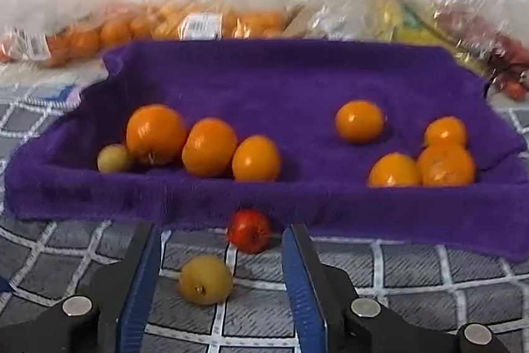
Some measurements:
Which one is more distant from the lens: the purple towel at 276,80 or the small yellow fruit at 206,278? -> purple towel
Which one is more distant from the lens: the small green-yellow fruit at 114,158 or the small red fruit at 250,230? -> small green-yellow fruit
